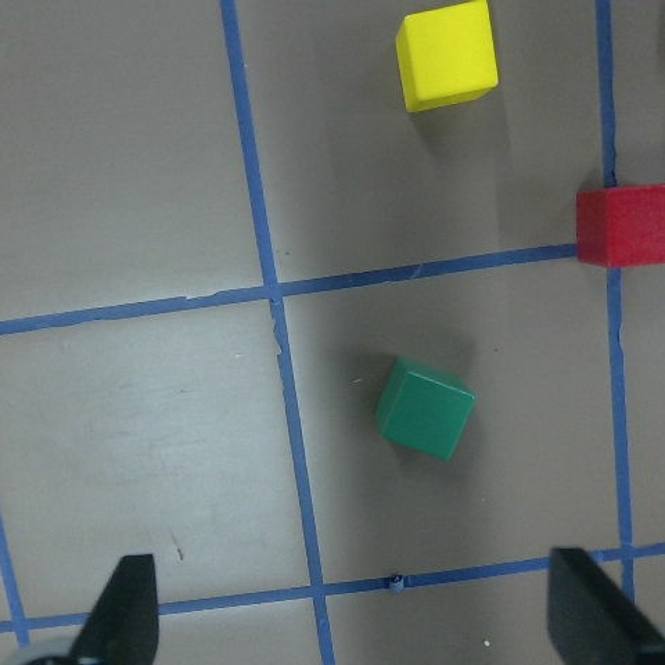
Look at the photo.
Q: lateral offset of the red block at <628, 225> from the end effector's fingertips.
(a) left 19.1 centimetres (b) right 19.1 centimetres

b

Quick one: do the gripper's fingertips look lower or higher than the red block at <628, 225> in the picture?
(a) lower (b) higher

a

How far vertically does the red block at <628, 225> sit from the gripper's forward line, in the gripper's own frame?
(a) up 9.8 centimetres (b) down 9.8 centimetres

a

